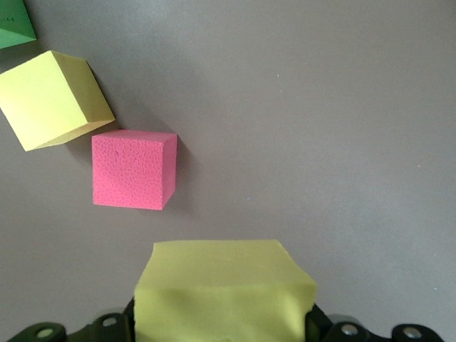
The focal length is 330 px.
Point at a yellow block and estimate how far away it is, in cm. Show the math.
Pixel: (50, 100)
Edge pixels: (9, 120), (94, 79)
Size in the image = √((94 − 9)² + (120 − 79)²) = 94 px
Physical size ≈ 8.1 cm
Distance from the camera = focal length × physical size ÷ size in the image = 330 × 8.1 ÷ 94 = 28.4 cm
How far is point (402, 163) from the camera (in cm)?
34.5
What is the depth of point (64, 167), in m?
0.339
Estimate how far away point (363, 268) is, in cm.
37.3
